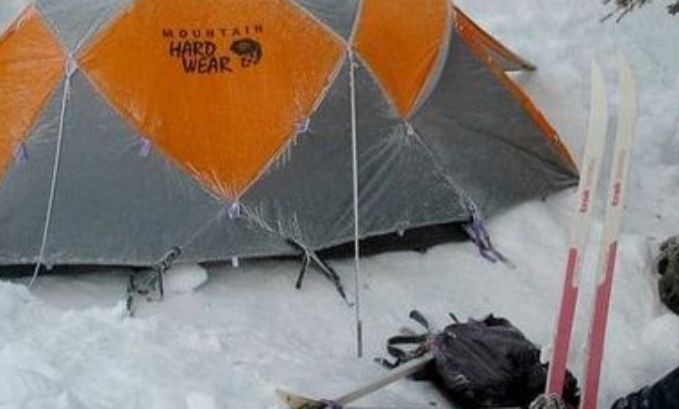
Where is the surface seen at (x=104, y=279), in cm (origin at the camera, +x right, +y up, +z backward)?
(-133, -42, -582)

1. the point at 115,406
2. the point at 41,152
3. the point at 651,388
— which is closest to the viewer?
the point at 115,406

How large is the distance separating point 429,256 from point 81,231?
2.08 meters

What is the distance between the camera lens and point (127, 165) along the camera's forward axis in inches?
230

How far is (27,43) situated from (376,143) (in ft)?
7.07

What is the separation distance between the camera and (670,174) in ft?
23.5

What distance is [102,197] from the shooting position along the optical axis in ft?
19.1

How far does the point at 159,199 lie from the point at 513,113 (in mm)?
2383

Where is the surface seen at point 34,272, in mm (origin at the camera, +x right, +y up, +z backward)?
(-1691, -376, -5709)

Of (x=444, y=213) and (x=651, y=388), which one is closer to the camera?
(x=651, y=388)

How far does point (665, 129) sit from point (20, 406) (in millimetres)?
5726

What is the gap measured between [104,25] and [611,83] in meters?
4.67

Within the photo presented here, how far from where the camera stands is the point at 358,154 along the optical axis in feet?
20.0

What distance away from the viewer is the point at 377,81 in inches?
242

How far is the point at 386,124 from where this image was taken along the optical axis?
6.16m

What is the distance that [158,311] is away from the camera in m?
5.47

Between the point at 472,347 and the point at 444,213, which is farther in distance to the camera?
the point at 444,213

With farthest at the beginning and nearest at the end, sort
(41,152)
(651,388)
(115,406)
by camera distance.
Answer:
1. (41,152)
2. (651,388)
3. (115,406)

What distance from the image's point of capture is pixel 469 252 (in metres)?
6.29

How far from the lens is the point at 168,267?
575 centimetres

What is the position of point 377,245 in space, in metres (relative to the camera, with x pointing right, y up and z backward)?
(0.24, -0.25, -6.25)

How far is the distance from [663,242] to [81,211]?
11.4ft

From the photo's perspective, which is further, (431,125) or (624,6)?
(431,125)
